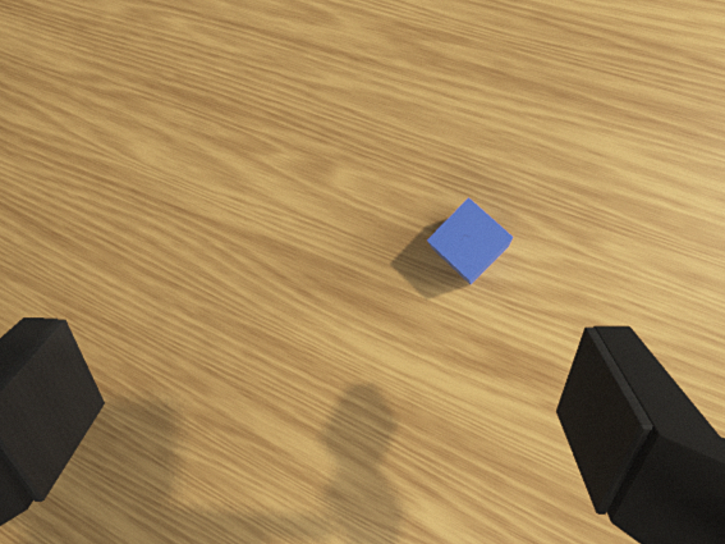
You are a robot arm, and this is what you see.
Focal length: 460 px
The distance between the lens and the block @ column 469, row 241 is 0.154 metres.
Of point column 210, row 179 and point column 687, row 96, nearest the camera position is point column 687, row 96.
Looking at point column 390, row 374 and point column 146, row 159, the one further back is point column 146, row 159.
